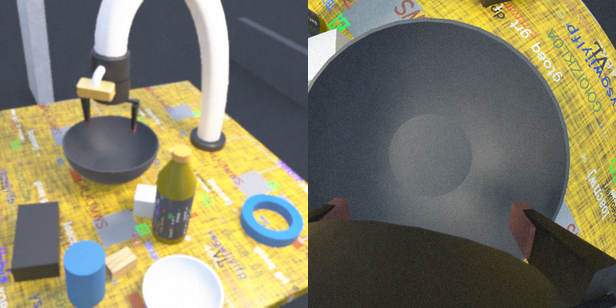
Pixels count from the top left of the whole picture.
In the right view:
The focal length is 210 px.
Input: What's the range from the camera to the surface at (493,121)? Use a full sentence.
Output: The distance from the camera to the surface at (493,121) is 0.180 meters.
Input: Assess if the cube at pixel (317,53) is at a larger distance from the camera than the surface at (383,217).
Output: No.
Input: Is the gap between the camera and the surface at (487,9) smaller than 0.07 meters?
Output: No.
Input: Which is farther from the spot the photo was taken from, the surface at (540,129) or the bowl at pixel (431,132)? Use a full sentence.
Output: In this photo, of the surface at (540,129) and the bowl at pixel (431,132), the more distant one is the bowl at pixel (431,132).
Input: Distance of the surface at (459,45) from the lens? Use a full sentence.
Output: The camera sees the surface at (459,45) at a depth of 0.131 meters.
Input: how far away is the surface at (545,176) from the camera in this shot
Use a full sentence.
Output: The depth of the surface at (545,176) is 0.151 meters.
